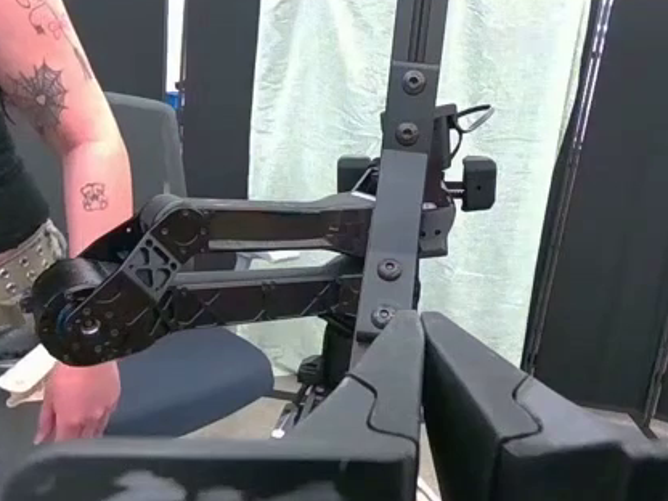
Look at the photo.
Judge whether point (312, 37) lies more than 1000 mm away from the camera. Yep
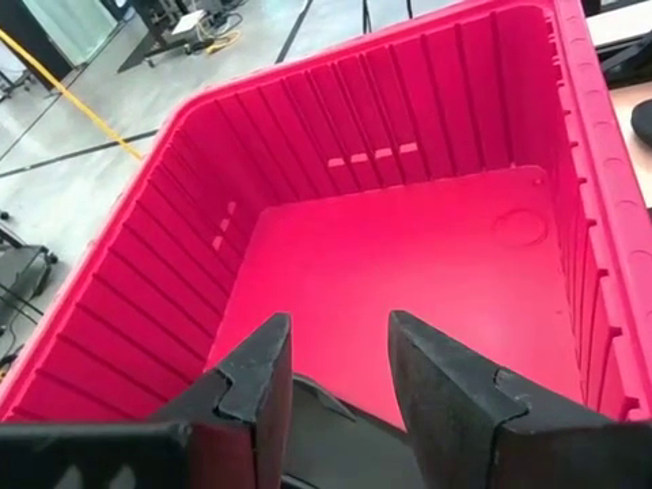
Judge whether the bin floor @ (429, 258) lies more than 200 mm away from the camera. Yep
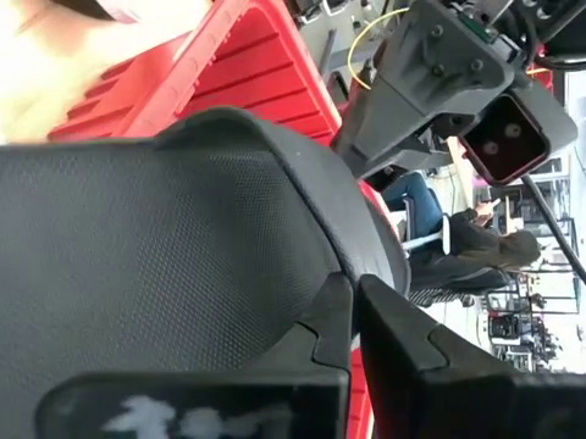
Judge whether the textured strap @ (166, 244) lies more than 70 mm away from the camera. Yep
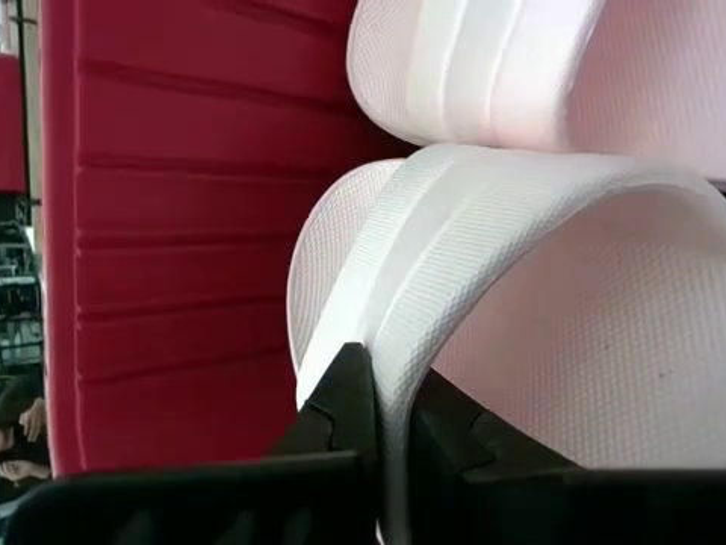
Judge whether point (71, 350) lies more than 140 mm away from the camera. Yep
